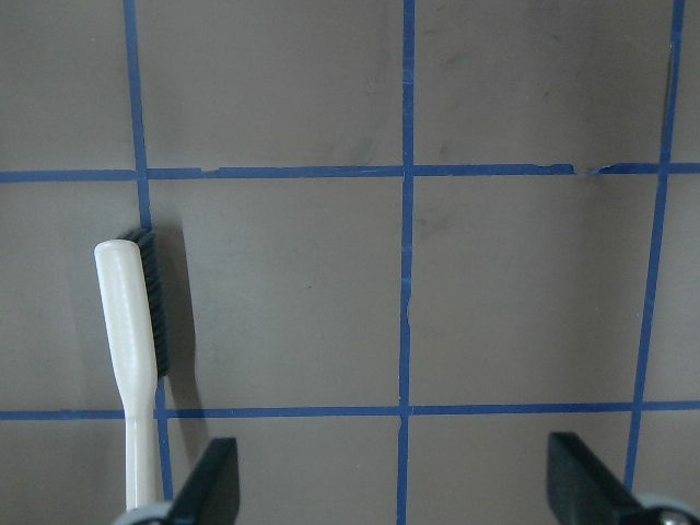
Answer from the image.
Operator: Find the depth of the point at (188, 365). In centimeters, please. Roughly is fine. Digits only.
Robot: 50
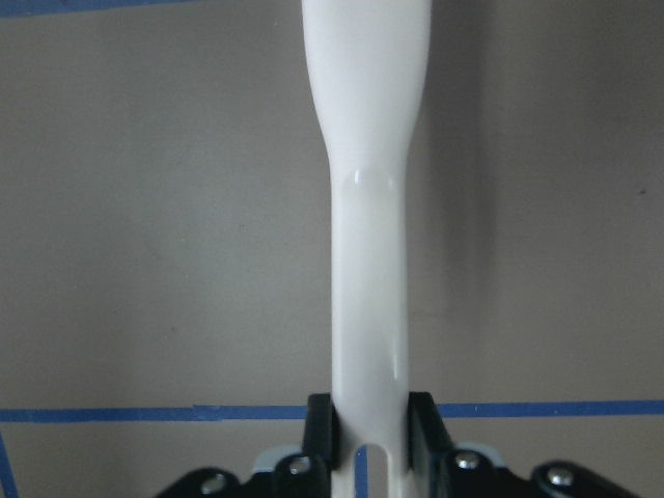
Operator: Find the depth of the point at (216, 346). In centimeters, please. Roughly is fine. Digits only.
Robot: 28
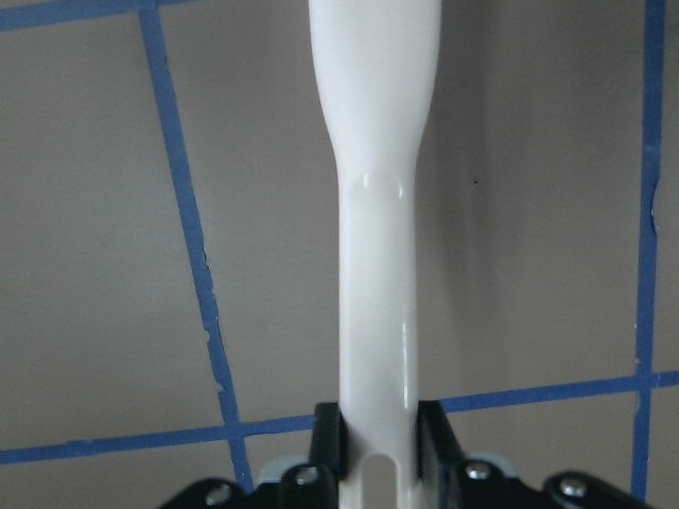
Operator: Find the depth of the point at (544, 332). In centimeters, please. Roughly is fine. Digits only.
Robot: 28
